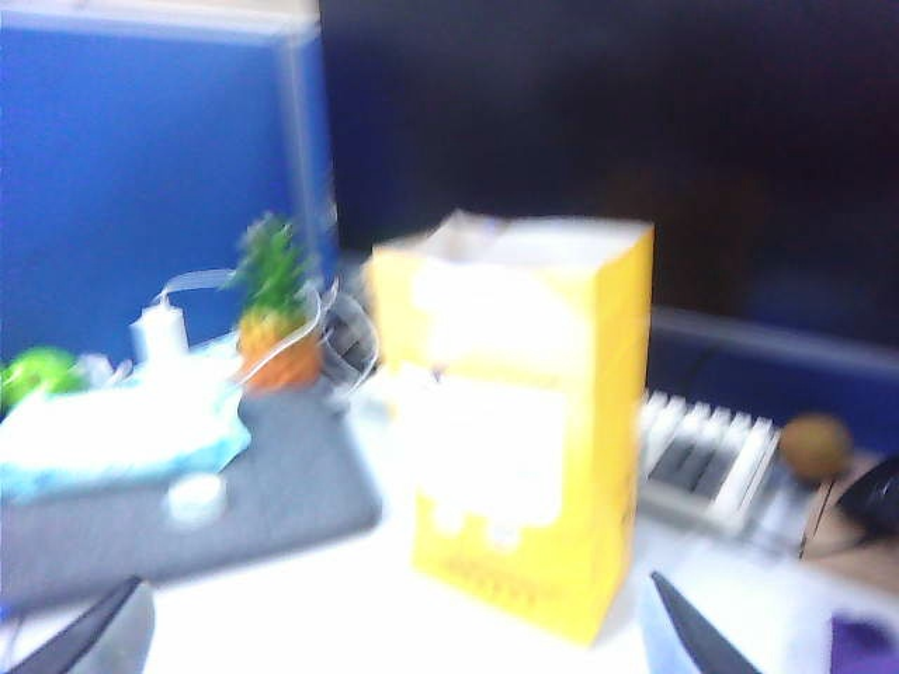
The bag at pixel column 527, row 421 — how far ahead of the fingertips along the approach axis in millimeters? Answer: Approx. 238 mm.
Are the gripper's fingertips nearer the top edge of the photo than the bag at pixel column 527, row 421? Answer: No.
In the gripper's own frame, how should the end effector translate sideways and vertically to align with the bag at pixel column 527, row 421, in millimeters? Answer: Shift 46 mm right and 163 mm down.
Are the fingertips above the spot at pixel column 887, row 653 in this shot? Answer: Yes.
